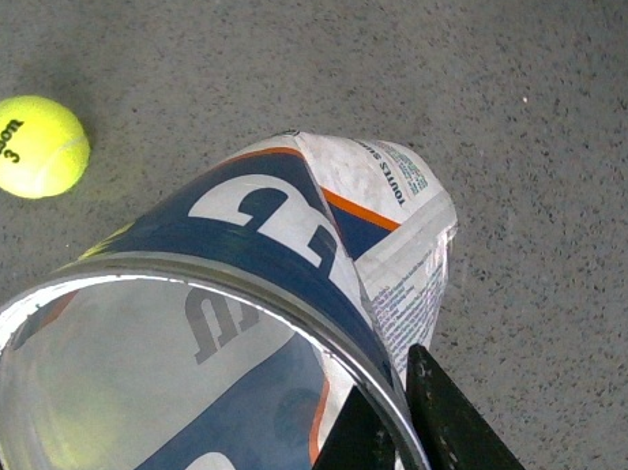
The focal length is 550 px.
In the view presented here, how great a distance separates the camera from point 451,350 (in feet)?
1.083

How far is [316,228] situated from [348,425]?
38mm

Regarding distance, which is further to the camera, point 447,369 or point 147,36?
point 147,36

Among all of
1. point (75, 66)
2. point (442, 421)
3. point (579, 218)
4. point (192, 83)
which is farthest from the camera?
point (75, 66)

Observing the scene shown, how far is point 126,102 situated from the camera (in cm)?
40.5

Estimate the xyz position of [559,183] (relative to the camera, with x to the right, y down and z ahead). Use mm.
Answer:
(144, -30, 312)

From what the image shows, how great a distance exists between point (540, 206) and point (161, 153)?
0.259 metres

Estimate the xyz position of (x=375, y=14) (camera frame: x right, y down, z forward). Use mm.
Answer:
(39, -140, 347)

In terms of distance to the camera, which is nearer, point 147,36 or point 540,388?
point 540,388

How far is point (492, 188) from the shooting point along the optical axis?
0.324m

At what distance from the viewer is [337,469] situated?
2.64 inches

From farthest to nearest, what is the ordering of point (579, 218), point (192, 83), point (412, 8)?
point (192, 83), point (412, 8), point (579, 218)

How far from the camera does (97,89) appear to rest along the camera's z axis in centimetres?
41.3

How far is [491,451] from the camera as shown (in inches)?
2.75

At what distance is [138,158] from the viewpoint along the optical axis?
40.2cm

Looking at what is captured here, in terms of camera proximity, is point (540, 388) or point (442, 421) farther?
point (540, 388)

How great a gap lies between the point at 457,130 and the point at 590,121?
7.6 cm

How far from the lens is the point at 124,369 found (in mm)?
112

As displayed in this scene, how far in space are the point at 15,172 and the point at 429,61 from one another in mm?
276

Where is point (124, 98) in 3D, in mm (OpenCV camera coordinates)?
(-138, -99, 405)

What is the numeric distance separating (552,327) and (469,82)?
0.156 meters

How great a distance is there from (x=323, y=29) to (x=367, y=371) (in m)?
0.322

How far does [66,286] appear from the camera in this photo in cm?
7.3
